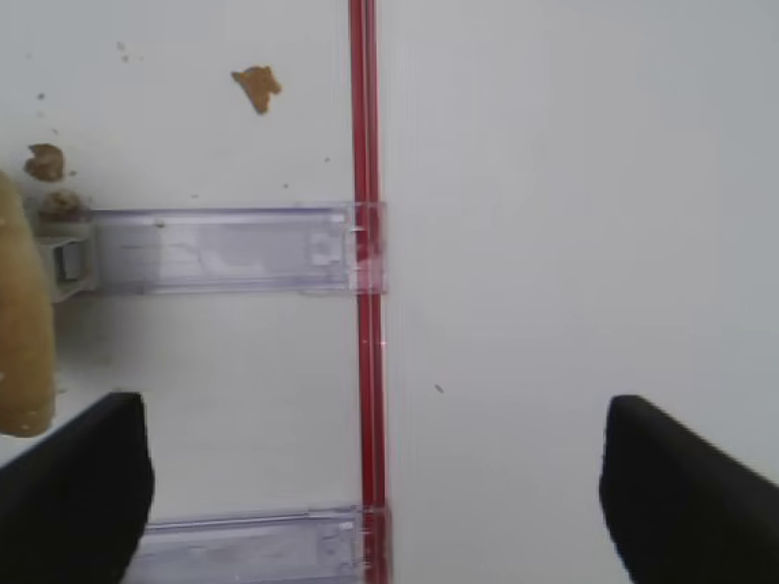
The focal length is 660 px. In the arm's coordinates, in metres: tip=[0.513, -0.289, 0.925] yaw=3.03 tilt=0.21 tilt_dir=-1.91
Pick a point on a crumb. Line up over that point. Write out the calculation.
Crumb: pixel (44, 167)
Going straight down, the gripper lands at: (355, 273)
Gap right in the image ≈ -0.120 m
Gap up in the image ≈ 0.043 m
Image right, in the arm's axes = (cos(yaw), sin(yaw)) = (cos(3.03), sin(3.03)) = (-0.994, 0.111)
Image up, in the arm's axes = (-sin(yaw), cos(yaw)) = (-0.111, -0.994)
Move = gap right × image right + gap up × image up = -0.120 × (-0.994, 0.111) + 0.043 × (-0.111, -0.994) = (0.115, -0.056) m
New position = tip + move = (0.513, -0.289) + (0.115, -0.056) = (0.628, -0.345) m
Distance to move = √(0.115² + (-0.056)²) = 0.128 m
Lined up to begin with (within 0.02 m)? 0.128 ≥ 0.02, so no
